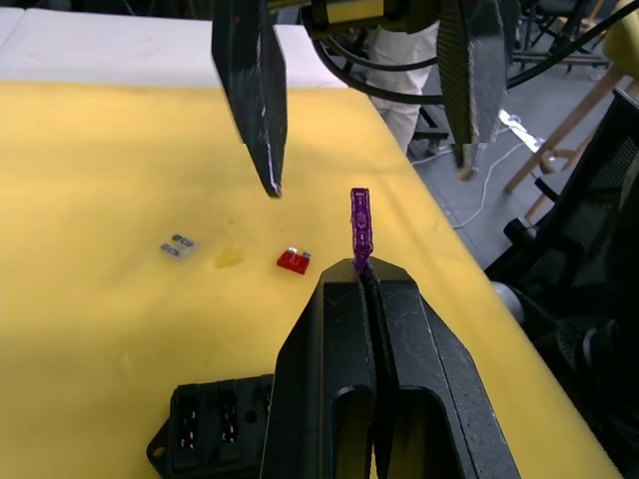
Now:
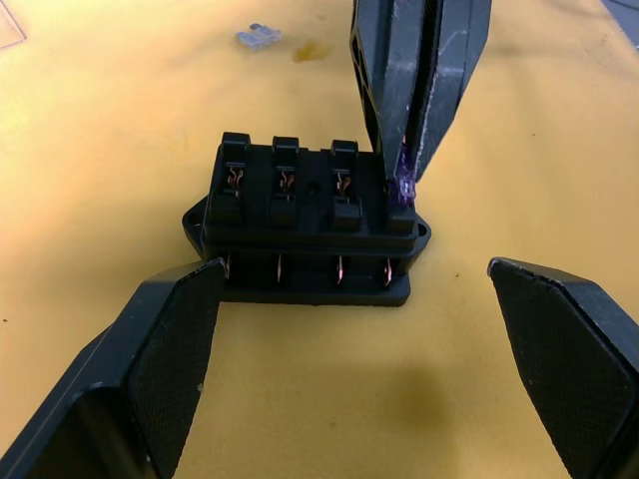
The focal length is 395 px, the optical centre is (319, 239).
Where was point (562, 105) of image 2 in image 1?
hidden
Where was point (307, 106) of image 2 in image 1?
[231, 311]
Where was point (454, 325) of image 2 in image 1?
out of view
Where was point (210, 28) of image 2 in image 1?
[137, 242]
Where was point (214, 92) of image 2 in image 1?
[151, 308]
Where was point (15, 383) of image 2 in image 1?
out of view
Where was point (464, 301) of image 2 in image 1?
out of view
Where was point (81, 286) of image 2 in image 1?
out of view
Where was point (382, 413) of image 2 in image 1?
out of view
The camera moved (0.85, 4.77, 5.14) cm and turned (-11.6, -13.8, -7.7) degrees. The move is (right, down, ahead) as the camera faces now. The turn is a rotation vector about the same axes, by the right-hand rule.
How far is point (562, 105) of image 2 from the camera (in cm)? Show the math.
In image 1: hidden, so can't triangulate
Estimated depth ≈ 17.0 cm
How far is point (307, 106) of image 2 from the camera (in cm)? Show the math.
In image 1: (231, 311)
Lens distortion: small
With the camera's turn undone = (231, 311) rotated by (11.6, 13.8, 7.7) degrees = (325, 224)
Shift in y = 224 - 106 = 118 px
Pixels from centre = 224 - 239 = -15 px
Depth = (focal length × move down - pixels from centre × move ahead) / shift = (395 × 4.77 - (-15) × 5.14) / 118 = (1884.15 - (-77.1)) / 118 = 1961.25 / 118 = 16.6 cm
